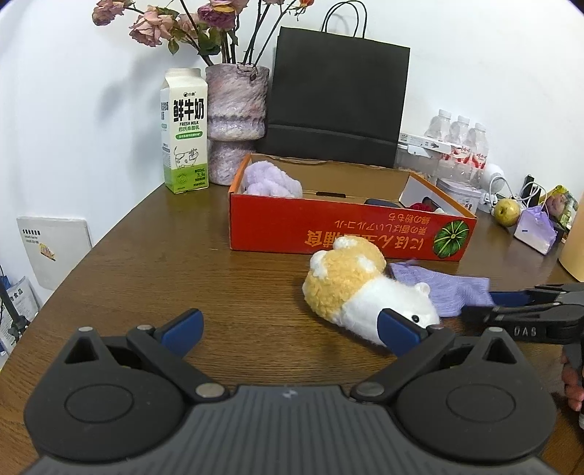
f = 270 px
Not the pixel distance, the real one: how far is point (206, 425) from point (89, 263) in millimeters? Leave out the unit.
305
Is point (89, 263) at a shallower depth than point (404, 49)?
Yes.
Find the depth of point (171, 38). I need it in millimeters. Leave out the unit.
317
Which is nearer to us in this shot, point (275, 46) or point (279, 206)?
point (279, 206)
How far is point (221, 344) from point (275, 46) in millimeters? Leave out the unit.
569
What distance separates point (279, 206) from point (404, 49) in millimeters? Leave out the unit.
399
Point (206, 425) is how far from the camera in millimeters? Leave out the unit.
46
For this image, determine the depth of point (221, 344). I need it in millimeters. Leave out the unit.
196
